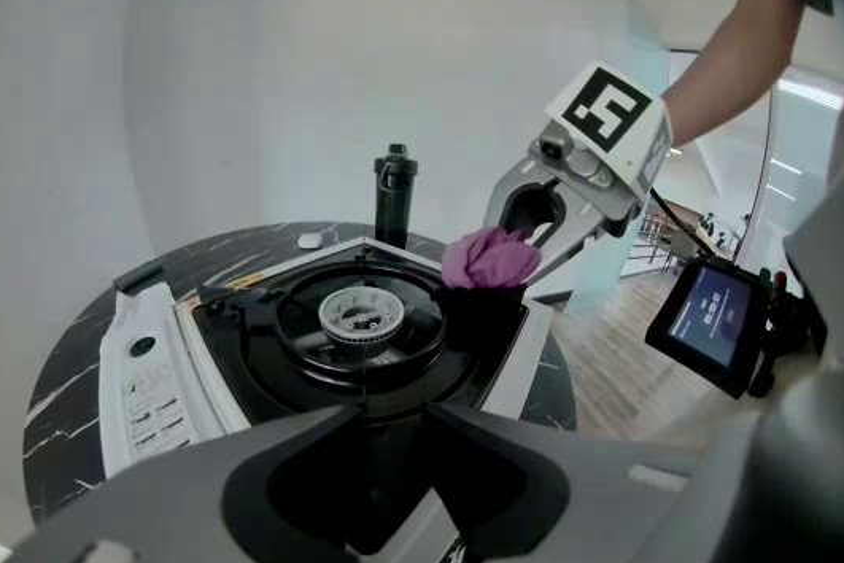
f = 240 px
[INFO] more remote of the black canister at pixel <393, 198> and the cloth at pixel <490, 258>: the black canister
